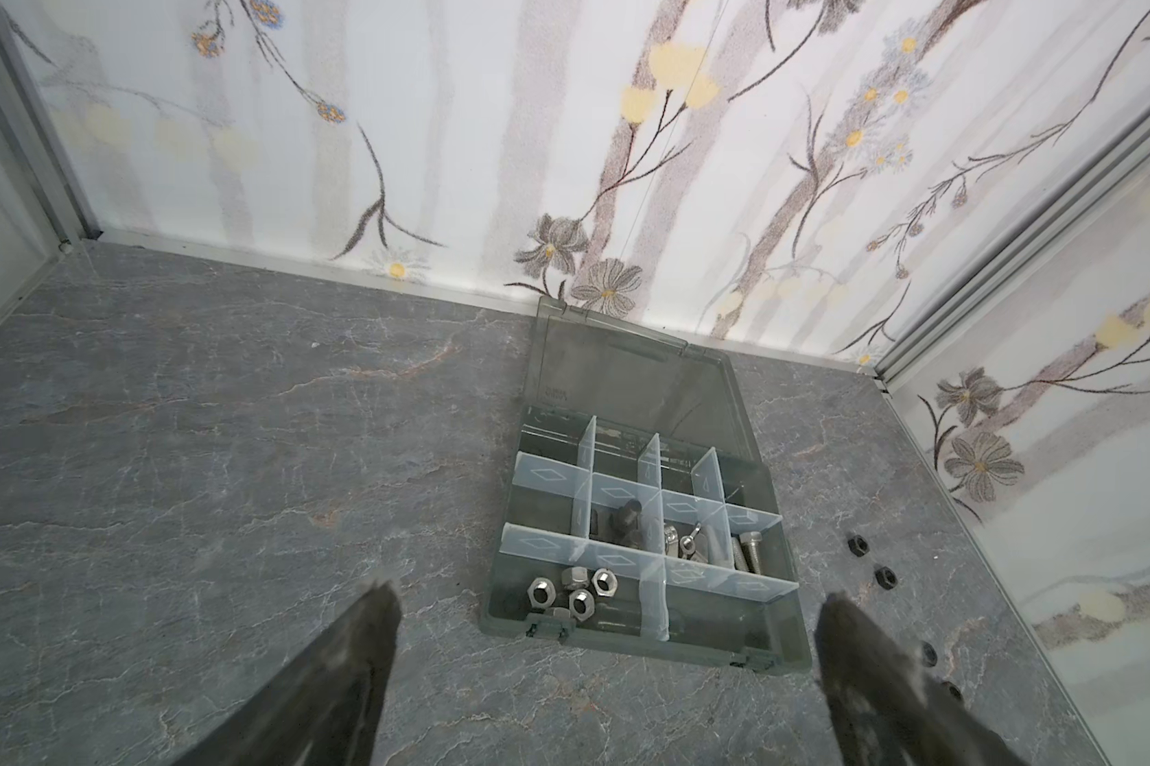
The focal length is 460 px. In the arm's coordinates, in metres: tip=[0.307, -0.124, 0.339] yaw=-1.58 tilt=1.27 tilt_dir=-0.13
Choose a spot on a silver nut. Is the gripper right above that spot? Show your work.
Silver nut: at (603, 579)
Where the gripper would land: below the picture
Error right in the picture ≈ 0.127 m
Error up in the picture ≈ 0.131 m
Picture right, in the arm's axes = (cos(yaw), sin(yaw)) = (cos(-1.58), sin(-1.58)) = (-0.009, -1.000)
Picture up, in the arm's axes = (-sin(yaw), cos(yaw)) = (1.000, -0.009)
Move = error right × picture right + error up × picture up = 0.127 × (-0.009, -1.000) + 0.131 × (1.000, -0.009) = (0.130, -0.128) m
New position = tip + move = (0.307, -0.124) + (0.130, -0.128) = (0.437, -0.252) m
Length of the move = √(0.130² + (-0.128)²) = 0.182 m
Lined up (within 0.02 m)? 0.182 ≥ 0.02, so no
